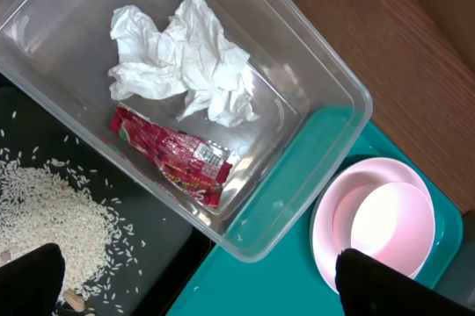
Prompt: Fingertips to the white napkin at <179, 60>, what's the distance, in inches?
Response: 8.2 in.

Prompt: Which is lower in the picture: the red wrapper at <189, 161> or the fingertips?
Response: The fingertips.

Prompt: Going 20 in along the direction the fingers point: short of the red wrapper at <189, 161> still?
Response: No.

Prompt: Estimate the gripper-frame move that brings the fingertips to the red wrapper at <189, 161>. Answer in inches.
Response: Left by 0.5 in, down by 2.5 in and forward by 8.0 in.

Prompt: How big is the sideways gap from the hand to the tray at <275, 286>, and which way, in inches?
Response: Right by 3.6 in.

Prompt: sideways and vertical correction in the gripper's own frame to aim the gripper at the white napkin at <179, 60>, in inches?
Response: Left by 0.8 in and up by 1.5 in.

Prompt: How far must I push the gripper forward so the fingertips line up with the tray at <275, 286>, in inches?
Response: 7.0 in.

